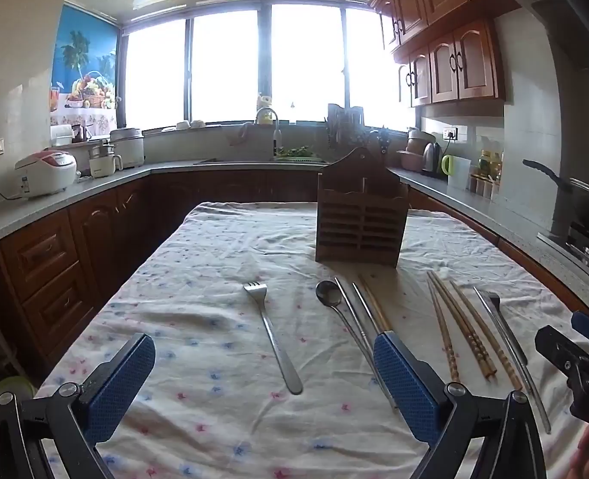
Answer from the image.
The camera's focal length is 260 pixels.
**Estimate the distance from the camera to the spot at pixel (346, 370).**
It's 0.22 m away.

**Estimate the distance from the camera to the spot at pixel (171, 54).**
It's 1.73 m away.

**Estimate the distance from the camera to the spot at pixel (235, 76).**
It's 1.87 m away.

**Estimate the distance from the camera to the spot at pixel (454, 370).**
It's 0.21 m away.

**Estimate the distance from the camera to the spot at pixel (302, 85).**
It's 1.90 m away.

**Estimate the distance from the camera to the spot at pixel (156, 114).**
It's 1.93 m away.

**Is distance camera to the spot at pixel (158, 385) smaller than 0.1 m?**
no

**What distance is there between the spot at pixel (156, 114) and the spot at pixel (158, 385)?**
I get 2.41 m.

